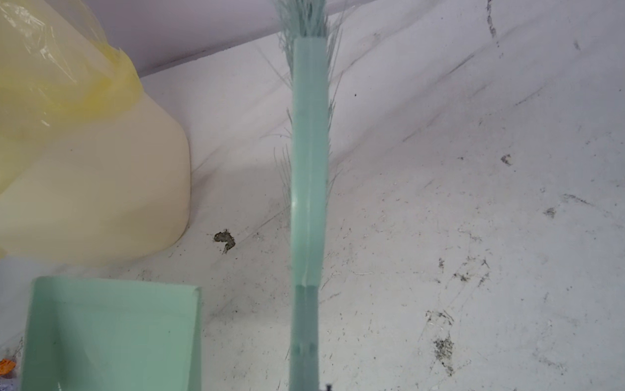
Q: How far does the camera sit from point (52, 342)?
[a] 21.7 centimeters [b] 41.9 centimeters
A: a
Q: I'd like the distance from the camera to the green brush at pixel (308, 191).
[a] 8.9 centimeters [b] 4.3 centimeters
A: a
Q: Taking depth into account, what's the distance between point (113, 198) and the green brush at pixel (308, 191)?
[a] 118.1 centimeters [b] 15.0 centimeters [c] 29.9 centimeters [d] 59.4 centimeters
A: c
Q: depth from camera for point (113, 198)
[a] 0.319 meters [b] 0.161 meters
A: a
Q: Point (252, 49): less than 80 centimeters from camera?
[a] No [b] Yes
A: b
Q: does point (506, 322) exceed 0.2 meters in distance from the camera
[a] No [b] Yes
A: b
